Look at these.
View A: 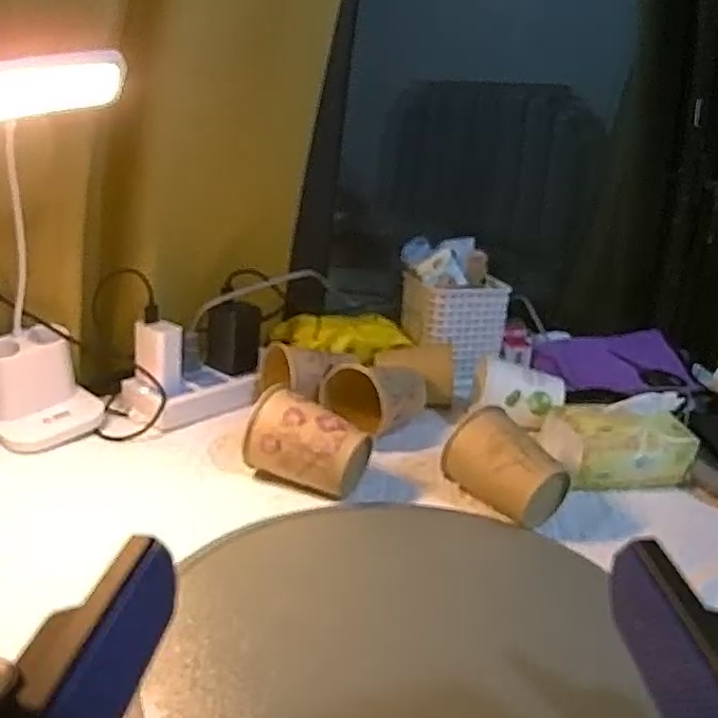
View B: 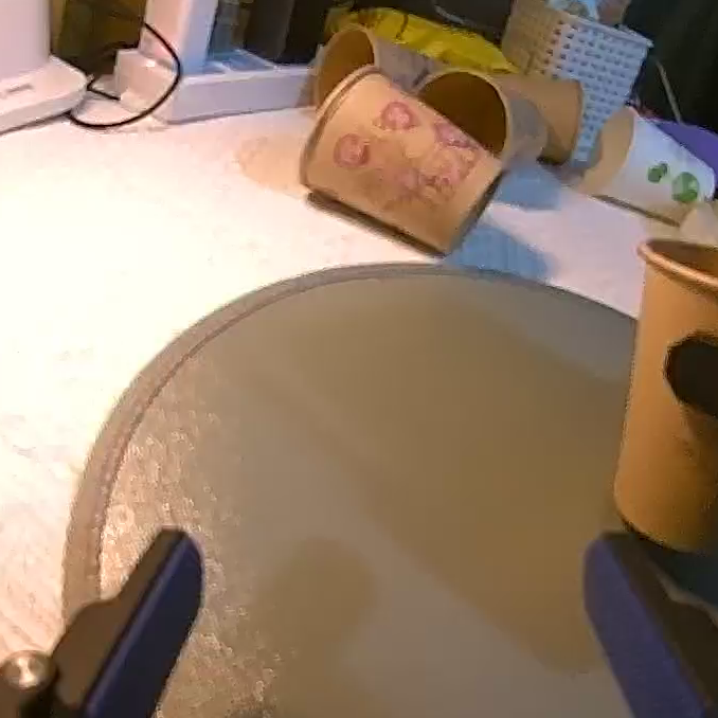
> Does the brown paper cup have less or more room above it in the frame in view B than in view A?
less
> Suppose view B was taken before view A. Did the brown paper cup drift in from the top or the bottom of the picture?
the top
